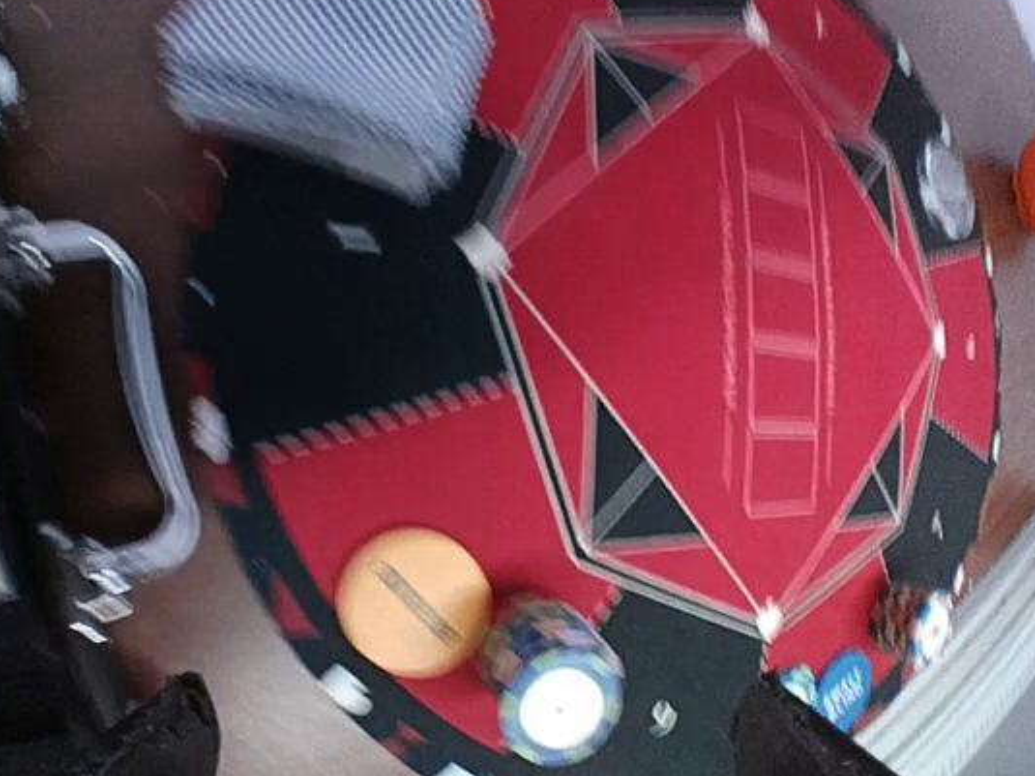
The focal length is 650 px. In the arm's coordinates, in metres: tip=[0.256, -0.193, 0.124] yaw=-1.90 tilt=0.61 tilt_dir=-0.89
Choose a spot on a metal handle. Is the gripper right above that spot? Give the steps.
Metal handle: at (153, 405)
Going straight down, the gripper lands at: (358, 581)
Offset right in the image ~ -0.063 m
Offset up in the image ~ 0.055 m
Image right, in the arm's axes = (cos(yaw), sin(yaw)) = (cos(-1.90), sin(-1.90)) = (-0.323, -0.946)
Image up, in the arm's axes = (-sin(yaw), cos(yaw)) = (0.946, -0.323)
Move = offset right * image right + offset up * image up = -0.063 * (-0.323, -0.946) + 0.055 * (0.946, -0.323) = (0.072, 0.042) m
Goal = tip + move = (0.256, -0.193) + (0.072, 0.042) = (0.328, -0.151) m
Distance to move = sqrt(0.072**2 + 0.042**2) = 0.083 m
Lined up (within 0.02 m)? 0.083 >= 0.02, so no
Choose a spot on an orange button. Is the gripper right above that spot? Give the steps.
Orange button: at (411, 602)
Going straight down, the gripper lands at: (358, 581)
Offset right in the image ~ 0.017 m
Offset up in the image ~ -0.009 m
Image right, in the arm's axes = (cos(yaw), sin(yaw)) = (cos(-1.90), sin(-1.90)) = (-0.323, -0.946)
Image up, in the arm's axes = (-sin(yaw), cos(yaw)) = (0.946, -0.323)
Move = offset right * image right + offset up * image up = 0.017 * (-0.323, -0.946) + (-0.009) * (0.946, -0.323) = (-0.014, -0.013) m
Goal = tip + move = (0.256, -0.193) + (-0.014, -0.013) = (0.242, -0.206) m
Distance to move = sqrt((-0.014)**2 + (-0.013)**2) = 0.019 m
Lined up (within 0.02 m)? 0.019 < 0.02, so yes
